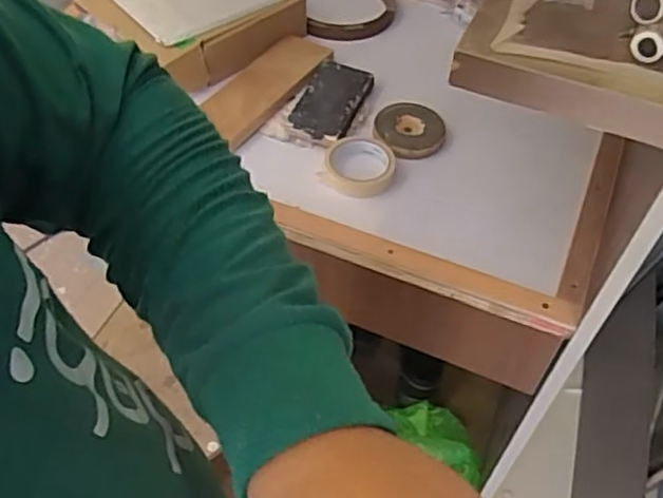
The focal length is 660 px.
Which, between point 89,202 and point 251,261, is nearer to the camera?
point 251,261

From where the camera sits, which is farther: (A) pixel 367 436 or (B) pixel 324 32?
(B) pixel 324 32

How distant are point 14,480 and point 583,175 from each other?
860mm

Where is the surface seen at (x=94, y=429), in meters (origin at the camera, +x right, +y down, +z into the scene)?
(-0.101, 0.077, 0.281)

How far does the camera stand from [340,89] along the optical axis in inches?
37.89

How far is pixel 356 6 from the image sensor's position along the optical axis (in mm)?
1166

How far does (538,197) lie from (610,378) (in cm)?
53.4

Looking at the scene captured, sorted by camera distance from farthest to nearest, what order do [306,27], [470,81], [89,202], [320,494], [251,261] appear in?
[306,27], [470,81], [89,202], [251,261], [320,494]

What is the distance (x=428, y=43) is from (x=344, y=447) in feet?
3.064

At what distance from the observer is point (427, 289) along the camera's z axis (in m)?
0.795

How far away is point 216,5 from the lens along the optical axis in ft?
3.376

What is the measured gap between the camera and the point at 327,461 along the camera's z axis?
24.1 centimetres

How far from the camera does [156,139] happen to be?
0.339m

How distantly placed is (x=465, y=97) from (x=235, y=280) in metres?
0.728

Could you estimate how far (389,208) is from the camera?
2.836 feet

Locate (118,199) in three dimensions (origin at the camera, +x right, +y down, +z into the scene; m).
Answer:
(-0.105, -0.024, 0.325)

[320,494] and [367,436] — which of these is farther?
[367,436]

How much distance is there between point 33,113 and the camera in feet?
0.999

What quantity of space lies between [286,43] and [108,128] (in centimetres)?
75.8

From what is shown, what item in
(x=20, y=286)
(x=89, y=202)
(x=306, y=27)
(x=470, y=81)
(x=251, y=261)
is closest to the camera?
(x=20, y=286)

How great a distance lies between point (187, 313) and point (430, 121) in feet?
2.345

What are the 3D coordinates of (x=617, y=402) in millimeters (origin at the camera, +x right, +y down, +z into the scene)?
(552, 297, 1276)

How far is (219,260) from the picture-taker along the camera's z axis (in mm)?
298
